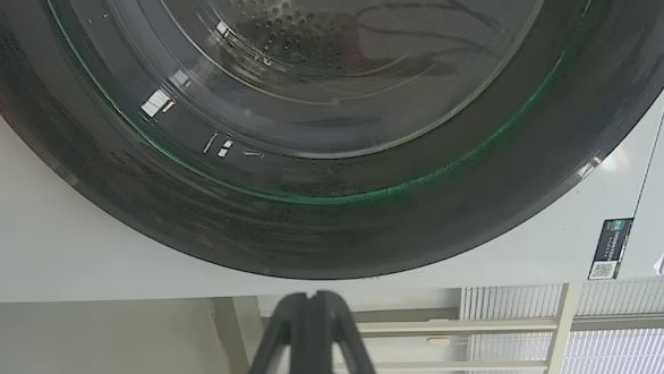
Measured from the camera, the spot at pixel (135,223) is 42.2 centimetres away.
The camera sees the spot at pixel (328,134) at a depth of 46.6 centimetres.
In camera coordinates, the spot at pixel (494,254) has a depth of 49.5 centimetres.
